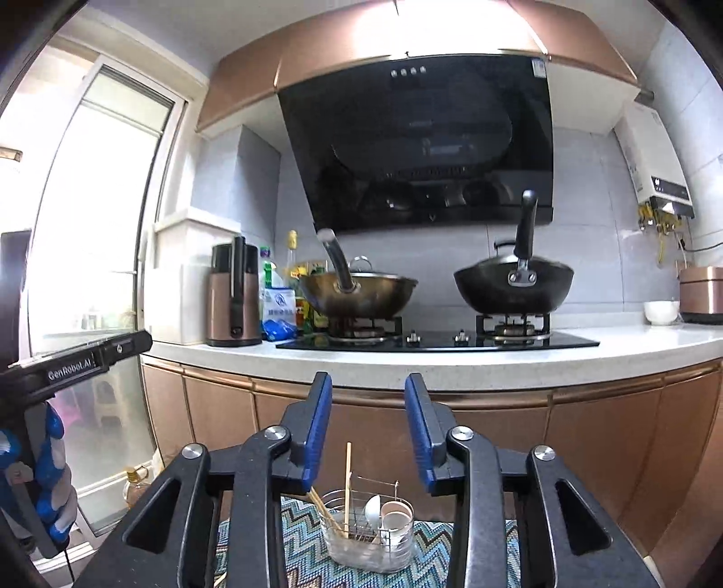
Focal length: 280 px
1. how far between the zigzag mat @ x=300, y=537 and pixel x=463, y=318
Give it in cm.
~84.1 cm
2. Can you estimate how far the spoon @ x=372, y=506 is from the utensil caddy @ x=368, y=538 (cm)?
~5.5 cm
3. So how far is pixel x=233, y=372 from pixel x=215, y=324 (cm)?
~15.3 cm
4. closer to camera: the spoon @ x=372, y=506 or the zigzag mat @ x=300, y=537?
the spoon
5. How far does the utensil caddy @ x=368, y=538 lie from the point of view of this shot (cm)?
~30.2 cm
